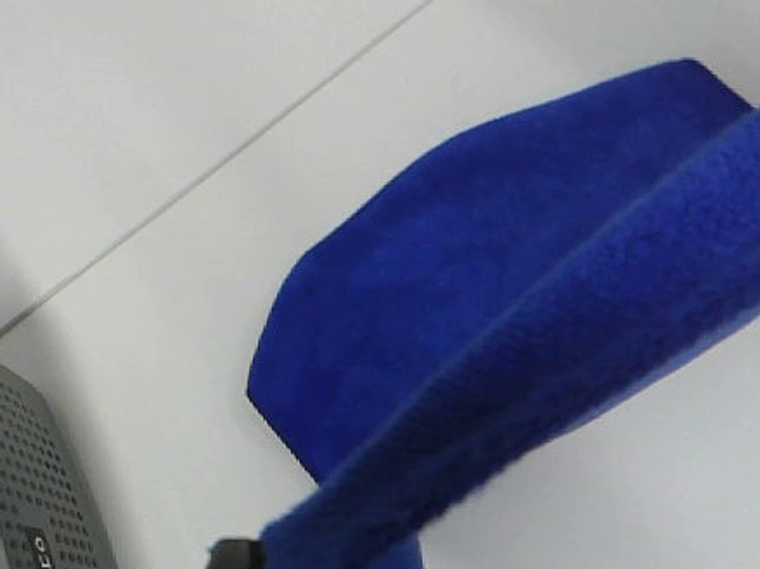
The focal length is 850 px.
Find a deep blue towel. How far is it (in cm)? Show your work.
Location: (438, 255)
Opposite edges: (262, 412), (663, 64)
Size in the image = √((663 − 262)² + (412 − 64)²) = 531 px
Actual size ≈ 32.2 cm
Distance from the camera = focal length × actual size ÷ size in the image = 850 × 32.2 ÷ 531 = 51.5 cm
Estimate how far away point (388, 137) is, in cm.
58.5
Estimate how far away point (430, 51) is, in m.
0.60
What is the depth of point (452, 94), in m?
0.58
